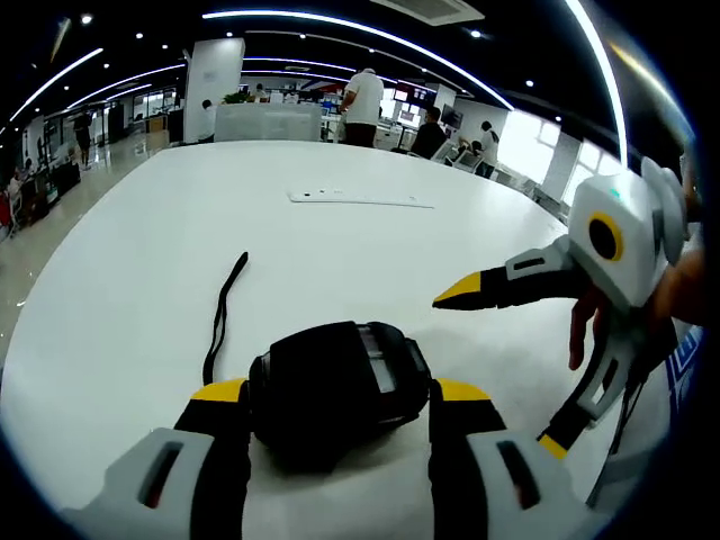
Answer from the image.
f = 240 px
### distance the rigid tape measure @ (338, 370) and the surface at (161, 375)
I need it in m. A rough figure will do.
0.14 m

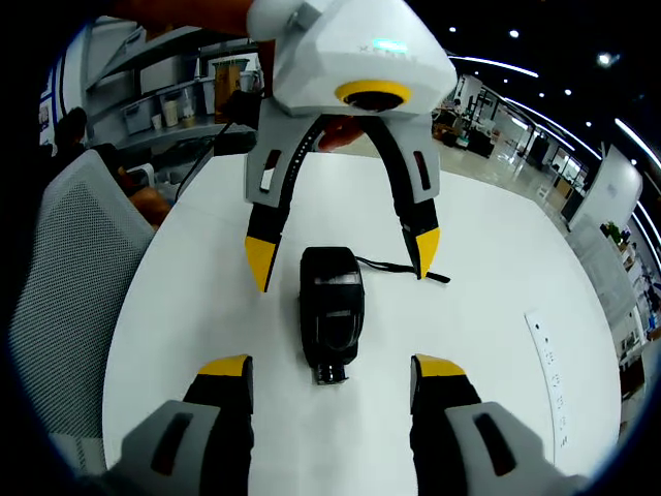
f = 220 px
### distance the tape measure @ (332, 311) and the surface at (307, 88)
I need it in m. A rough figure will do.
0.13 m

